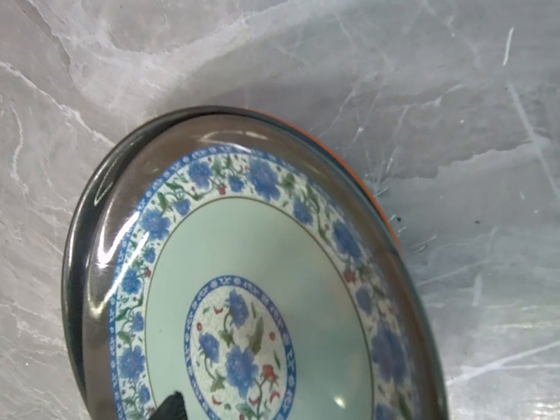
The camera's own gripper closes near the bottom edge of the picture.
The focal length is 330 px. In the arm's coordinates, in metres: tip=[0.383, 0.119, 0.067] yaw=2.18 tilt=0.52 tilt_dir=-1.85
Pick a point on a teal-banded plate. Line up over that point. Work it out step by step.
Teal-banded plate: pixel (252, 305)
Going straight down, the gripper lands at: (306, 398)
Offset right in the image ≈ -0.020 m
Offset up in the image ≈ 0.024 m
Image right, in the arm's axes = (cos(yaw), sin(yaw)) = (cos(2.18), sin(2.18)) = (-0.572, 0.820)
Image up, in the arm's axes = (-sin(yaw), cos(yaw)) = (-0.820, -0.572)
Move = offset right · image right + offset up · image up = -0.020 · (-0.572, 0.820) + 0.024 · (-0.820, -0.572) = (-0.008, -0.030) m
Goal = tip + move = (0.383, 0.119) + (-0.008, -0.030) = (0.375, 0.089) m
Distance to move = √((-0.008)² + (-0.030)²) = 0.031 m
Lined up already (within 0.02 m)? 0.031 ≥ 0.02, so no
